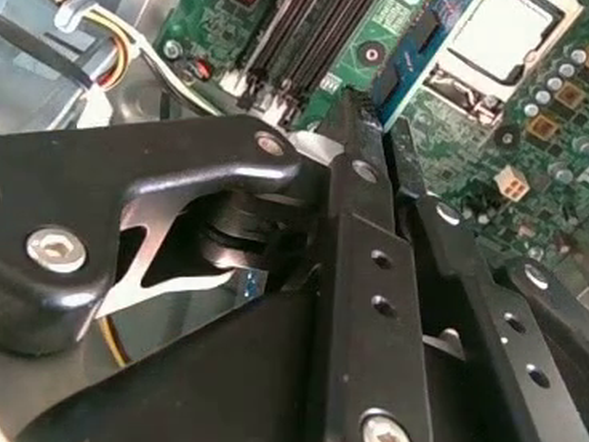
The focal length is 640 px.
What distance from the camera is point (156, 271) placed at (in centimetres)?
10.9

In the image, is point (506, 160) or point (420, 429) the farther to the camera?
point (506, 160)

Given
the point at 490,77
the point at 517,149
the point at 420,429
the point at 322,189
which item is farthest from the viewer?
the point at 517,149

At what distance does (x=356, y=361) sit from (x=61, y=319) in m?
0.03

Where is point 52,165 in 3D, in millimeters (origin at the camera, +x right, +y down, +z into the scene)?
(-33, -8, 88)

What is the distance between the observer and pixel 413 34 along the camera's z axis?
171 mm

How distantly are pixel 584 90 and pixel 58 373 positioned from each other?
259mm

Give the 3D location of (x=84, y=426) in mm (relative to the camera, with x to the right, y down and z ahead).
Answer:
(-20, 20, 63)

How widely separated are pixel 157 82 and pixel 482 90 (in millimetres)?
145

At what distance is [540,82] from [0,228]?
9.70 inches

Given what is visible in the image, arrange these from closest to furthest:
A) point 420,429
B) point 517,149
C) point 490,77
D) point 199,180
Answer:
point 420,429 → point 199,180 → point 490,77 → point 517,149

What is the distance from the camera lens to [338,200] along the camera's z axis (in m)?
0.12

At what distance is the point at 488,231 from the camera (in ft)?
1.03

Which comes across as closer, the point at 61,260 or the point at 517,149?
the point at 61,260

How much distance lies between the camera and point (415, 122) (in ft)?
0.93

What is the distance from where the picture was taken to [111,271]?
0.257ft

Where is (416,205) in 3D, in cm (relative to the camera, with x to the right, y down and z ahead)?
(2.5, -0.3, 12.7)

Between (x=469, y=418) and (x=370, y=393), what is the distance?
0.065ft

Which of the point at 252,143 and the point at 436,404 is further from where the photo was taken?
the point at 252,143

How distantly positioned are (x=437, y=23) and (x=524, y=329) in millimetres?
95

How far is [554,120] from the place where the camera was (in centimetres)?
27.8

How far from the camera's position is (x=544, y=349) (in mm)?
93

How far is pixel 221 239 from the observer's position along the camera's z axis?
0.379 feet
